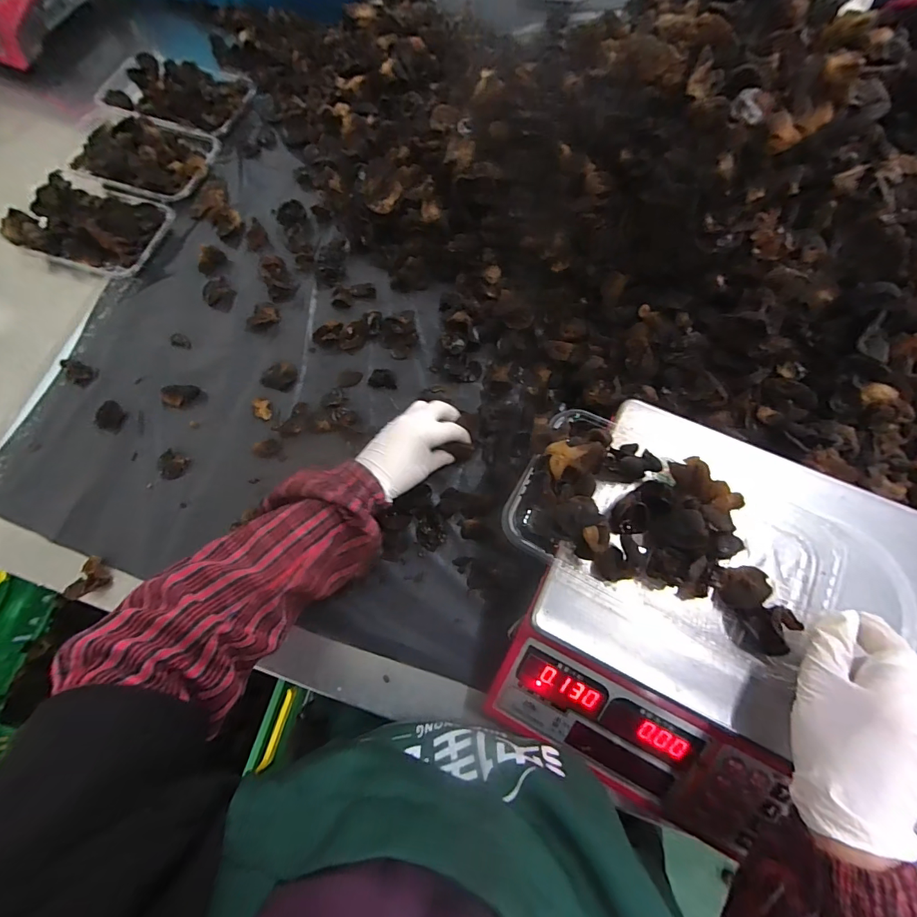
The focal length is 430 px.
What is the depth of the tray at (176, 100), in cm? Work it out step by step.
Endpoints: (115, 73), (243, 110)
Actual size ≈ 20.5 cm
Size in the image = √((243 - 115)² + (110 - 73)²) = 133 px
Depth = focal length · actual size / size in the image = 430 · 20.5 / 133 = 66.3 cm
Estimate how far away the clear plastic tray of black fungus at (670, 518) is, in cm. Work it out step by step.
Endpoints: (511, 492), (802, 626)
Actual size ≈ 25.0 cm
Size in the image = √((802 - 511)² + (626 - 492)²) = 320 px
Depth = focal length · actual size / size in the image = 430 · 25.0 / 320 = 33.6 cm
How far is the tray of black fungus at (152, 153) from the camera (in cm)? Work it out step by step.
Endpoints: (87, 137), (206, 175)
Actual size ≈ 18.1 cm
Size in the image = √((206 - 87)² + (175 - 137)²) = 125 px
Depth = focal length · actual size / size in the image = 430 · 18.1 / 125 = 62.3 cm
